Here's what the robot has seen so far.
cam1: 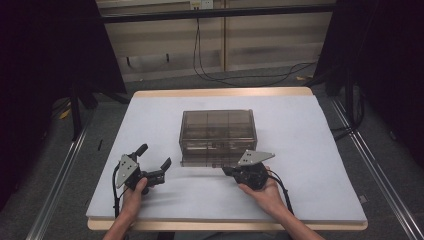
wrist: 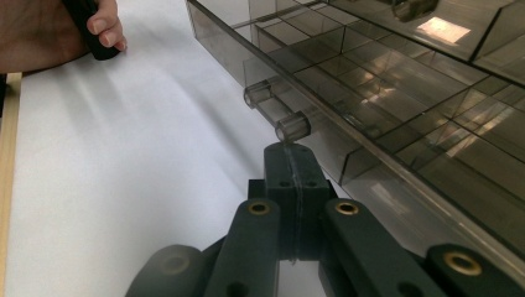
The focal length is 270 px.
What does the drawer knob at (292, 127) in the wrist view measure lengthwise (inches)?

Looks like 0.5 in.

